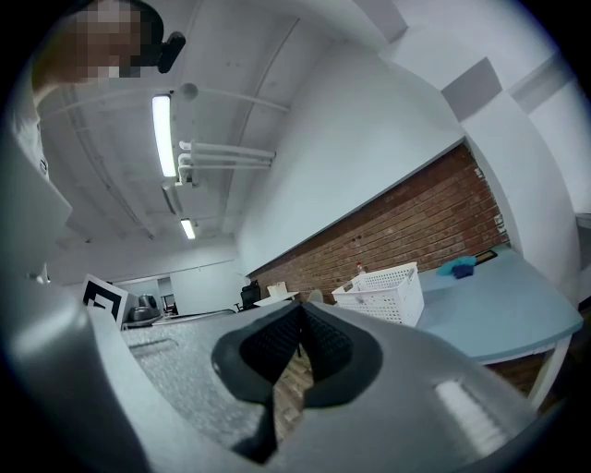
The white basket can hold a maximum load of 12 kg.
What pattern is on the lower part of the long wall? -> Reddish-brown brickwork
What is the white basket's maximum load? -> 12 kg
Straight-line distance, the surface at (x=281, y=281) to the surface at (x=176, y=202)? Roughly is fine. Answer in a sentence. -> distance from the surface at (x=281, y=281) to the surface at (x=176, y=202) is roughly 2.5 m
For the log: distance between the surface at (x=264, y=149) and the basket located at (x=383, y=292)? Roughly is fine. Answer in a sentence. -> The distance of the surface at (x=264, y=149) from the basket located at (x=383, y=292) is about 2.6 m.
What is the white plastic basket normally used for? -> It is used for holding and carrying things.
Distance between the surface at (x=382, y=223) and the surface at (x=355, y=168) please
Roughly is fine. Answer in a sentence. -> Taking depth into account, the surface at (x=382, y=223) and the surface at (x=355, y=168) are 0.5 m apart.
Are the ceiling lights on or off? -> The ceiling lights are on.
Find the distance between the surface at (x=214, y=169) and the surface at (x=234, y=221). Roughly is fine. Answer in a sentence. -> Between the surface at (x=214, y=169) and the surface at (x=234, y=221), the distance is 2.2 m.
